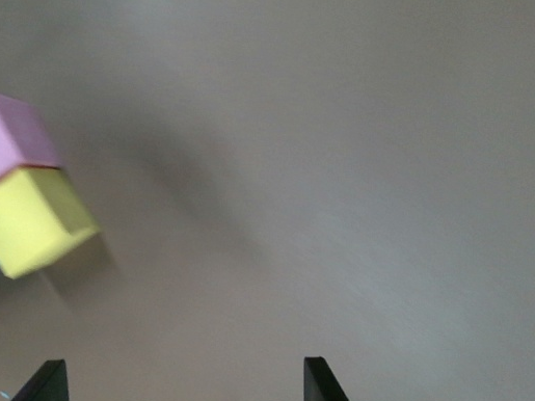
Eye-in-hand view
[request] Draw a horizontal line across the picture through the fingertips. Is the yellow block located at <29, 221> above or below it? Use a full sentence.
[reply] In the picture, the yellow block located at <29, 221> is above the fingertips.
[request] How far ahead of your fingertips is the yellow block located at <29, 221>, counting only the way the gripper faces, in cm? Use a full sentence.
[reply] Along the gripper's pointing direction, the yellow block located at <29, 221> lies ahead of the fingertips by 14.6cm.
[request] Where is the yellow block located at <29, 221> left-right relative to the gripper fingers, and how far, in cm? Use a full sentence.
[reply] The off-center distance of the yellow block located at <29, 221> from the gripper centerline is 12.7cm left.
